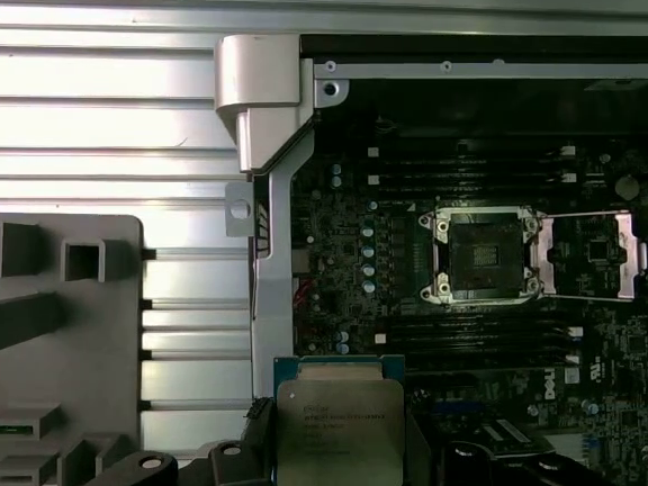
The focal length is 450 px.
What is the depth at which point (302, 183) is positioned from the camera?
0.336m

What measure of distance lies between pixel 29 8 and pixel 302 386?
375 millimetres

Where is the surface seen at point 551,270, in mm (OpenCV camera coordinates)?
(169, 21, 334)

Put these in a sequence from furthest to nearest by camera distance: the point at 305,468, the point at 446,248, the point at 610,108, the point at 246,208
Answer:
the point at 446,248
the point at 610,108
the point at 246,208
the point at 305,468

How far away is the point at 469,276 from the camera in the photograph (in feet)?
1.124

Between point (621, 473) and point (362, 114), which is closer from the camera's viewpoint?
point (362, 114)

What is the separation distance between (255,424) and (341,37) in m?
0.153

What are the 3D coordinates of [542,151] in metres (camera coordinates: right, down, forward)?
(0.169, -0.071, 0.346)

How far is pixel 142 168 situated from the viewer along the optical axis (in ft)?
1.136

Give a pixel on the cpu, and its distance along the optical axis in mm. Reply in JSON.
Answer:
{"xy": [339, 432], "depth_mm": 148}

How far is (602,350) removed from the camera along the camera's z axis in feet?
1.156

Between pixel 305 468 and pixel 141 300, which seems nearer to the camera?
pixel 305 468

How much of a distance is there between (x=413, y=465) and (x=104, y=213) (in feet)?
0.992

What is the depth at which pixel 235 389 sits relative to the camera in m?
0.350

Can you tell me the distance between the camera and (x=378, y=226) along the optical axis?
339 millimetres

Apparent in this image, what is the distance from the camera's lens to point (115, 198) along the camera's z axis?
0.345 metres

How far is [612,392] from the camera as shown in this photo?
35.3 cm

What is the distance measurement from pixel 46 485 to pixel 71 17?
14.39 inches
